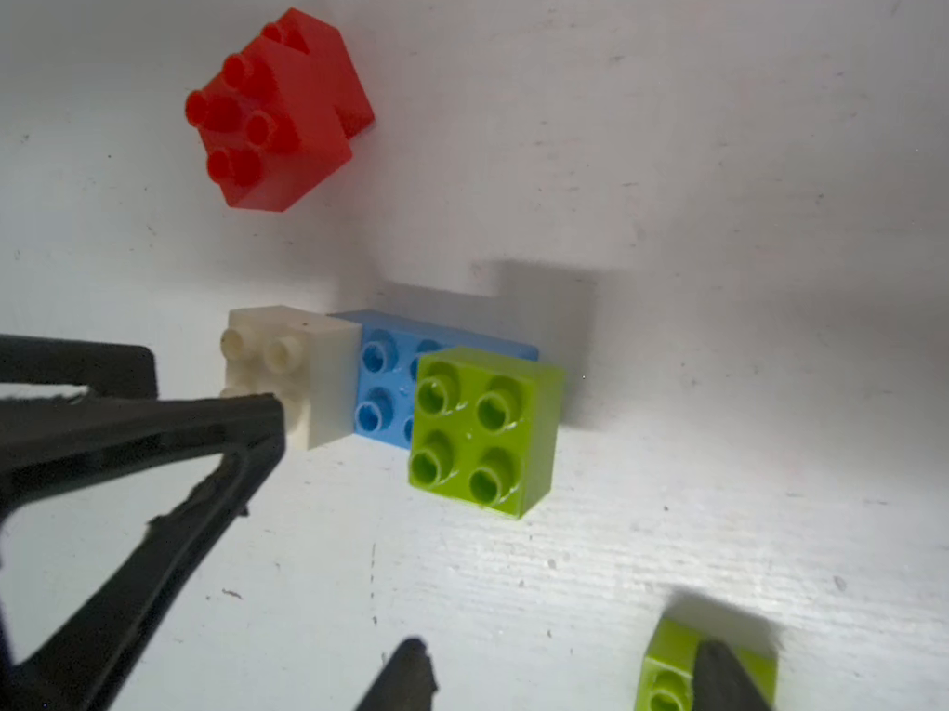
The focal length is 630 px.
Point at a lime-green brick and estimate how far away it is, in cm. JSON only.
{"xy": [488, 399], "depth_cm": 14.5}
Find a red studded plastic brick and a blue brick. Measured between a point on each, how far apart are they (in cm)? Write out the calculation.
Red studded plastic brick: at (278, 100), depth ≈ 16.2 cm
Blue brick: at (395, 336), depth ≈ 17.3 cm
Offset across the image ≈ 6.3 cm
Depth offset = 17.3 - 16.2 = 1.1 cm
Total distance = √(offset across the image² + depth offset²) = √(6.3² + 1.1²) = 6.4 cm
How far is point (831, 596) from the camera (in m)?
0.158
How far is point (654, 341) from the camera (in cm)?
16.8
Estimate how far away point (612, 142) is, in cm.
16.7
